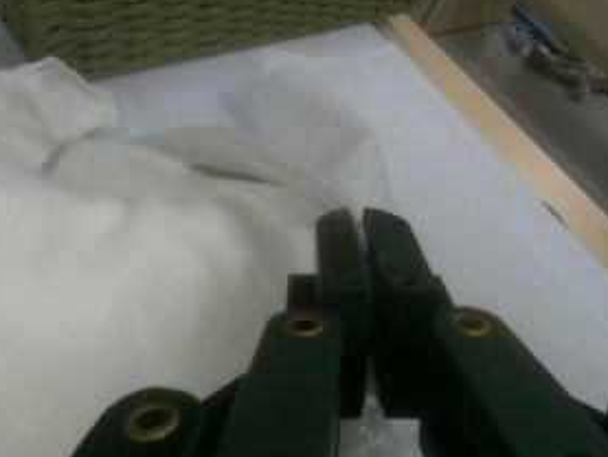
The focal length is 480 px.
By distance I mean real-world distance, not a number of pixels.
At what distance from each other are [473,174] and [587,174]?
1.622 meters

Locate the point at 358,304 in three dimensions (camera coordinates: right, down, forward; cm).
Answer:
(0.9, 1.3, 8.0)

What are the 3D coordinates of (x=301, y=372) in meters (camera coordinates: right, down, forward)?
(0.000, 0.018, 0.061)

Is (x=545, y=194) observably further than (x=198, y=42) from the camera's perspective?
Yes

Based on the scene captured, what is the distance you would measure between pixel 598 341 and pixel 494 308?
0.284ft

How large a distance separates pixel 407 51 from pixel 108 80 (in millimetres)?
301

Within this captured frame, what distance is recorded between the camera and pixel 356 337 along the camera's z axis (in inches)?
3.13

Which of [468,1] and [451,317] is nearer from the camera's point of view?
[451,317]

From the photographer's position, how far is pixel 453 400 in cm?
6.1

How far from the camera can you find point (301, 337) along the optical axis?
0.068 m

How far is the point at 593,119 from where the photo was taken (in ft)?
6.348

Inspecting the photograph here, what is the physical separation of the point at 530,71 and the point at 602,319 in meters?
1.925

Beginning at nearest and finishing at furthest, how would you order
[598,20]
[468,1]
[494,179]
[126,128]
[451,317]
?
1. [451,317]
2. [126,128]
3. [494,179]
4. [598,20]
5. [468,1]

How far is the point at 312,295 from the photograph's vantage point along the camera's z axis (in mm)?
87

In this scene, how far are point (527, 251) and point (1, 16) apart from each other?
416mm

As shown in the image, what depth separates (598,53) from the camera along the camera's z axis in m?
1.420

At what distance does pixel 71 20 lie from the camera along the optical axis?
28.5cm

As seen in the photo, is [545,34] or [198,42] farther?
[545,34]

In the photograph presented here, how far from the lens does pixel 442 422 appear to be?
0.067m

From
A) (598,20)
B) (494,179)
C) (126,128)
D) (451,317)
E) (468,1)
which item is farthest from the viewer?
(468,1)

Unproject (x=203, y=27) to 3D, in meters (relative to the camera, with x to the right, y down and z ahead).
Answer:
(-0.074, -0.147, 0.346)

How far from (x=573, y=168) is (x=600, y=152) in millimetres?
207

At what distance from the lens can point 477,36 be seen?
1.984 meters
